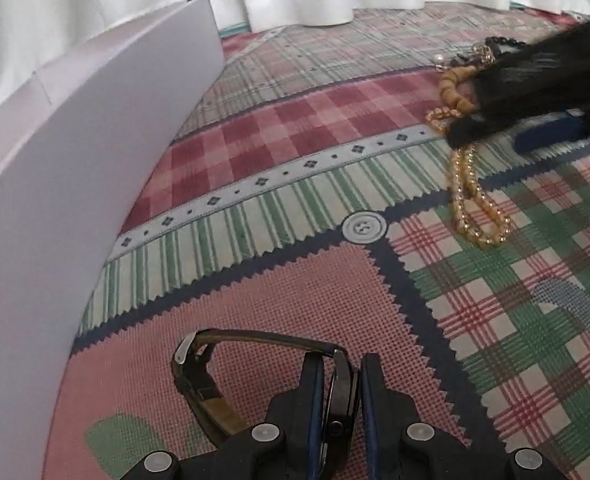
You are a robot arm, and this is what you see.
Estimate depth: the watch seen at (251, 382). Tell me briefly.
142 mm or so.

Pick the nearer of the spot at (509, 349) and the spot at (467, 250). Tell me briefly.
The spot at (509, 349) is nearer the lens.

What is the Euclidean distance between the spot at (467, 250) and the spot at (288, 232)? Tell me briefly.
About 95 mm apart.

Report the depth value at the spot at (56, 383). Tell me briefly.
Estimated at 156 mm.

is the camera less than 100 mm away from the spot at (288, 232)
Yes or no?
no

